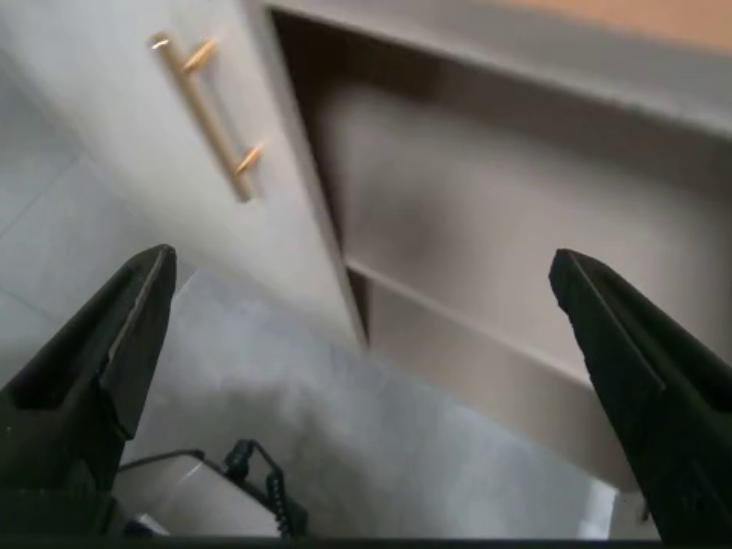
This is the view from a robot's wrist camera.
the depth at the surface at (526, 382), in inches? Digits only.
29.7

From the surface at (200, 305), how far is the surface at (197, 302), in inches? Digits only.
0.4

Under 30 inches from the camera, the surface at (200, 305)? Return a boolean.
false

